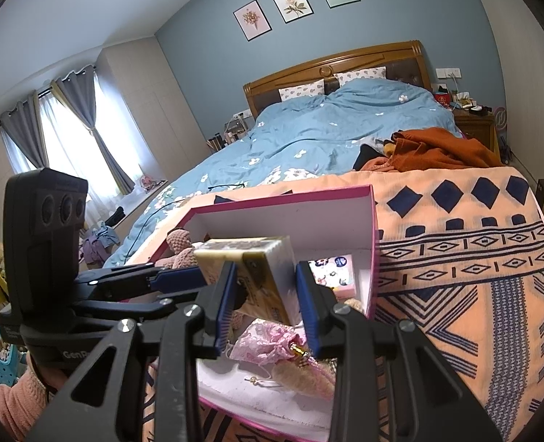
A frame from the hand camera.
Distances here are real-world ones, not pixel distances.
As the crow flies, the point at (192, 60) to the point at (101, 296) is 9 feet.
The distance from the camera to the point at (128, 179) is 7 feet.
Looking through the camera, the point at (197, 42) is about 6 feet away.
Seen from the camera, the point at (124, 123) lies further off than the point at (101, 296) by about 6 feet.
The camera is separated from the point at (201, 68) by 7 feet.
